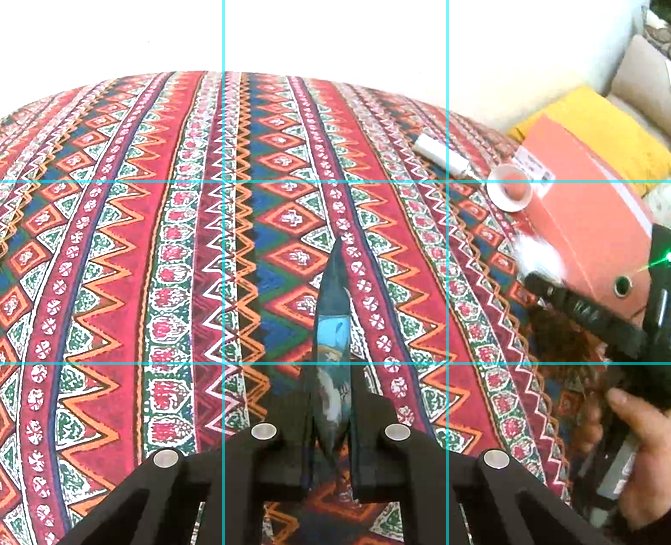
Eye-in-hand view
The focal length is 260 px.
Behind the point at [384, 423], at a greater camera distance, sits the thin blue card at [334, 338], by 21 mm.
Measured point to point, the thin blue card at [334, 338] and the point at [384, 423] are 35 mm apart.
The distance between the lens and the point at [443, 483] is 46 mm.
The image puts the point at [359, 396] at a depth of 87 mm.
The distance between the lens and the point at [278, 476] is 54 mm.
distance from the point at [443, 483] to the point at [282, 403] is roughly 59 mm
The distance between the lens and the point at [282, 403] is 84 mm.
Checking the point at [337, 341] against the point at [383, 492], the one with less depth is the point at [383, 492].
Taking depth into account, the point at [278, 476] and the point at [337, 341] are 51 mm apart.
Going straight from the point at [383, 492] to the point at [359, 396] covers 38 mm.
